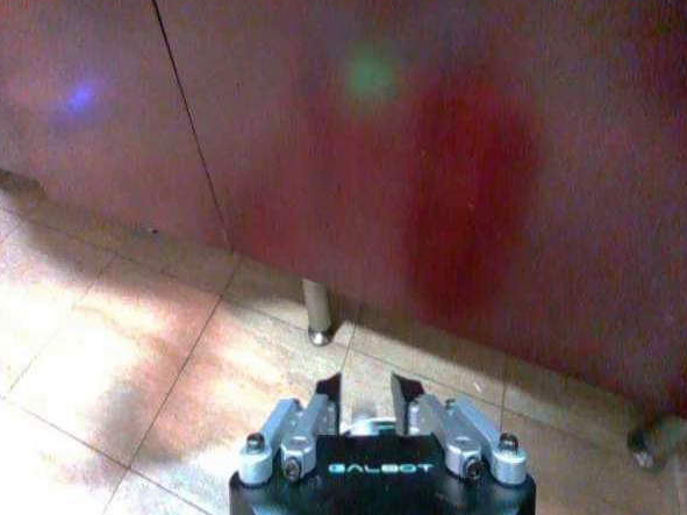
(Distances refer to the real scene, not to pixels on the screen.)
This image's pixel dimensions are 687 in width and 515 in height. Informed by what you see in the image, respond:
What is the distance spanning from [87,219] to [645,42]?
3.927 ft

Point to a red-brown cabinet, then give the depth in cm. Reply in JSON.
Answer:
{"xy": [462, 158], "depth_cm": 40.0}

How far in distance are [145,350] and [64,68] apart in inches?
17.49

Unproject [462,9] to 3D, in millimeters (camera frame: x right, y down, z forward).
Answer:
(100, -156, 320)

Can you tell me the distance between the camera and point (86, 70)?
534mm

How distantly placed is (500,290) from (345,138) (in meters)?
0.246

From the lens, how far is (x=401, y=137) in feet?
1.350

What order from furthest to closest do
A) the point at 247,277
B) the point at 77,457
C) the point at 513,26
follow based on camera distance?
1. the point at 247,277
2. the point at 77,457
3. the point at 513,26

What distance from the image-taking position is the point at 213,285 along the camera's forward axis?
90.5 centimetres

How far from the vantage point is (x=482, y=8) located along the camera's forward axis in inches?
12.39

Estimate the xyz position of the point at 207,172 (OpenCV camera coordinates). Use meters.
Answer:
(-0.202, -0.094, 0.566)

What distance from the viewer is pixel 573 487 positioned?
0.638 metres

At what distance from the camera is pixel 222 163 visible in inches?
21.25

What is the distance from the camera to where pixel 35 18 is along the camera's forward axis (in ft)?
1.684

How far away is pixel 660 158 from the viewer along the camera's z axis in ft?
1.075

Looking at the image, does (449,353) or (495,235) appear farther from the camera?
(449,353)

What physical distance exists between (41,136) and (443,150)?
70.1cm

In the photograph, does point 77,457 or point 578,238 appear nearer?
point 578,238
